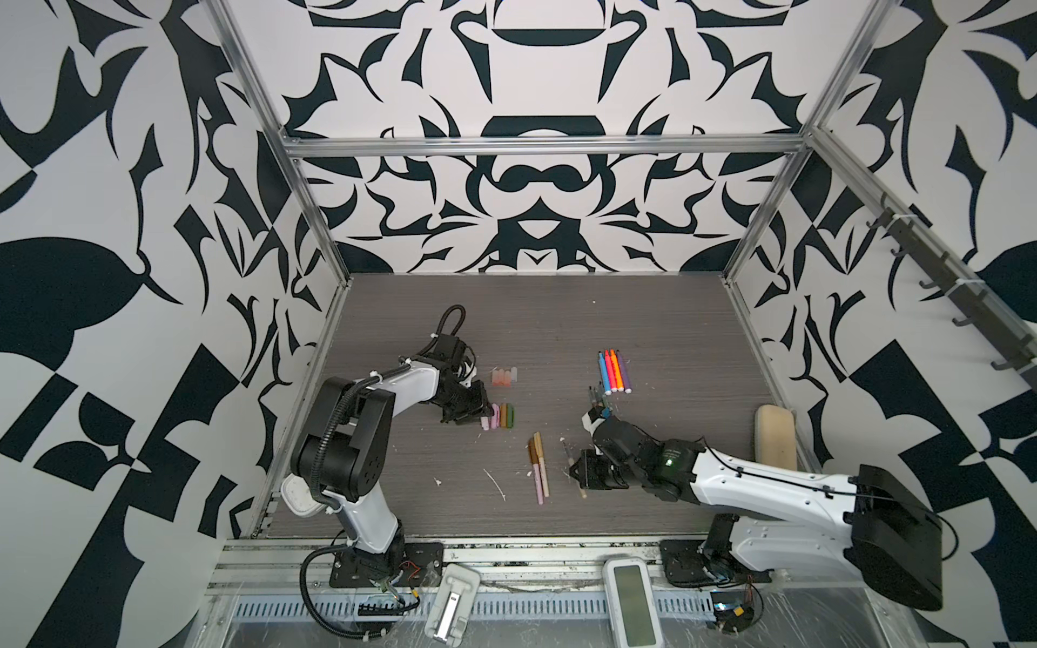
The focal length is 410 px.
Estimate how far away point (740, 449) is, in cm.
89.7
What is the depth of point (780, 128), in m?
0.934
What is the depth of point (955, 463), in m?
0.631
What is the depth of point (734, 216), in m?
1.129
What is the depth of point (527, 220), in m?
1.133
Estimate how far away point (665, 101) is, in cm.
88.8
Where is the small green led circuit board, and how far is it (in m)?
(731, 608), 0.719 m
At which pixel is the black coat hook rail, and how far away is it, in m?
(975, 305), 0.557 m
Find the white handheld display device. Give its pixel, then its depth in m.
(633, 609), 0.670 m
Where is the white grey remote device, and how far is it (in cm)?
(451, 610), 68.9 cm
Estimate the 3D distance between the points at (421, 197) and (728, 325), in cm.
90.2
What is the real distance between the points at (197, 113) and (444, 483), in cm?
82.4
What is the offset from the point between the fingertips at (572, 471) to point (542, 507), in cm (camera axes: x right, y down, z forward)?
-6.0, 7.5, 0.7
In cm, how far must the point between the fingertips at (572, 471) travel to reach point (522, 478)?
11.3
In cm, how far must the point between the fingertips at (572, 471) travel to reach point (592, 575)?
17.9
